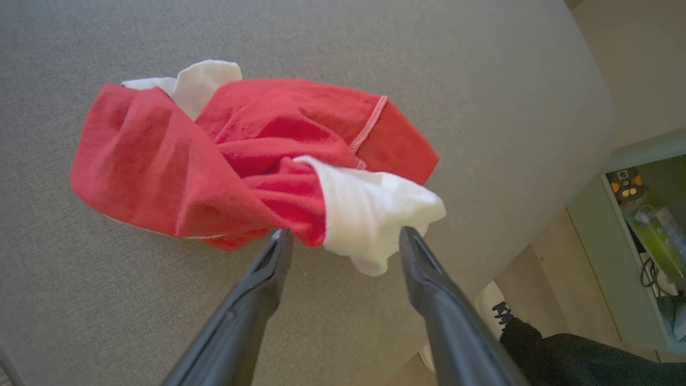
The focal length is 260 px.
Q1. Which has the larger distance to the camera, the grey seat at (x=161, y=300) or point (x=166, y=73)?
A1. Point (x=166, y=73)

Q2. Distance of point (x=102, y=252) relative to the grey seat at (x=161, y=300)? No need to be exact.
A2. About 6 cm

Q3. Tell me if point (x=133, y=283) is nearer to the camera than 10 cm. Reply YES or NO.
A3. NO

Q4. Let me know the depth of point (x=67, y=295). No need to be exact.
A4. About 19 cm

